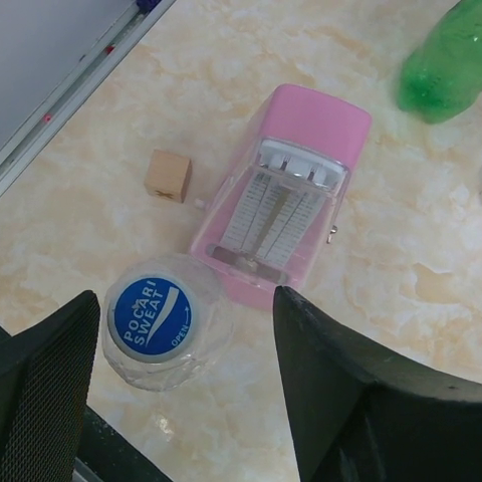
Would pulling the blue cap at (153, 315) to the left bring it closer to the centre of the photo?
No.

Does the blue cap at (153, 315) fall inside the left half of the frame?
Yes.

Suppose a leash fixed at the camera lets a toy go as far as the blue cap at (153, 315) at most. Could the toy get to the small wooden cube at (168, 175)?
No.

A puck slides from the small wooden cube at (168, 175) horizontally toward the left border of the image. Will it go over the image's central vertical line?
No.

